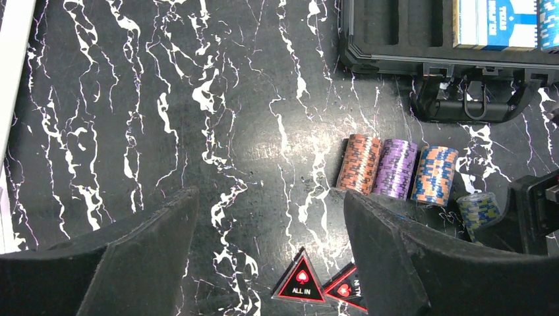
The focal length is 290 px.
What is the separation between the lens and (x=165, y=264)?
107mm

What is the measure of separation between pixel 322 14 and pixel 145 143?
0.285 m

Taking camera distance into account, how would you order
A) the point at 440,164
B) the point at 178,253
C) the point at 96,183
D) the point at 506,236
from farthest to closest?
the point at 96,183
the point at 440,164
the point at 506,236
the point at 178,253

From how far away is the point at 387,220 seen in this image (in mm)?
100

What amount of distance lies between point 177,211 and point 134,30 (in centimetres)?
34.4

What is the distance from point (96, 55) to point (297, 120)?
27.2cm

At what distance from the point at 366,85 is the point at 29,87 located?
0.432 metres

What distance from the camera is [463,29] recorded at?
31.7cm

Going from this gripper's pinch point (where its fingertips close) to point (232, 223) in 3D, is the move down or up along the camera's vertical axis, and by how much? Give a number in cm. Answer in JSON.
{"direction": "down", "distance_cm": 6.0}

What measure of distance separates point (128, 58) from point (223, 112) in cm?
14.2

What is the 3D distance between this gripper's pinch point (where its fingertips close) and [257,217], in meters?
0.213

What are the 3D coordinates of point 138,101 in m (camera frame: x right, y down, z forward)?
(-0.173, -0.075, 0.361)

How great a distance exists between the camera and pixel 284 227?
0.356m

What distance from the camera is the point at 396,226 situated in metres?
0.093

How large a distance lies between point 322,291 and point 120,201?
0.881 ft

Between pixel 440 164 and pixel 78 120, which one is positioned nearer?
pixel 440 164

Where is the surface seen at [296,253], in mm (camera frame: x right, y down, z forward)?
(27, 115, 354)

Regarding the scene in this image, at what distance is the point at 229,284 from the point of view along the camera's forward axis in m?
0.348

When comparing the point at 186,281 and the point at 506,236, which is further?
the point at 186,281

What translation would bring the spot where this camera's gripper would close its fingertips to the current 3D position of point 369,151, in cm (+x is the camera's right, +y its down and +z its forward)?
(11.1, -2.9, 17.6)

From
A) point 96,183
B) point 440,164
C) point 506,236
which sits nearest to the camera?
point 506,236

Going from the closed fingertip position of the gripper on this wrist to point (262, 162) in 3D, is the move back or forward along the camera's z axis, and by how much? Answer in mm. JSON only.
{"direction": "forward", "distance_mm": 211}

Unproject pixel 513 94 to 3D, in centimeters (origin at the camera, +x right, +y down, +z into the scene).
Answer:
(30.0, -8.3, 35.3)

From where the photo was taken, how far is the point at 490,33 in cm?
31.7

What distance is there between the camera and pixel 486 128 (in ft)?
1.225

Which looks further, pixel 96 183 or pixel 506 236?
pixel 96 183

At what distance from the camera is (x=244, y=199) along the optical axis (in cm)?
35.6
